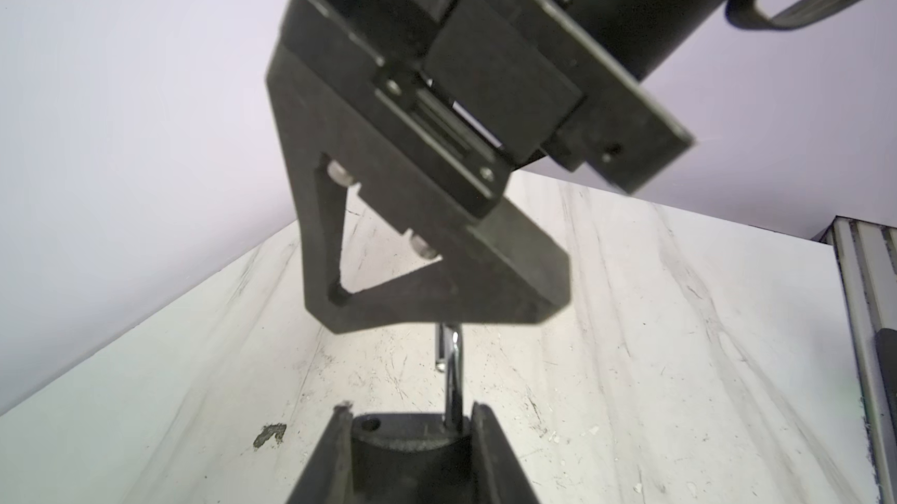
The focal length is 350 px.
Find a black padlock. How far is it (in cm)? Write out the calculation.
Pixel: (411, 455)
Endpoints: (351, 436), (470, 434)
Span in the image = √((470 - 351)² + (436 - 434)²) = 119 px
Physical span ≈ 2.8 cm
Depth = focal length · physical span / span in the image = 350 · 2.8 / 119 = 8.2 cm
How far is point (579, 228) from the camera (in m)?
0.543
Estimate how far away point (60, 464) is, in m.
0.344
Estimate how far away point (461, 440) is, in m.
0.082
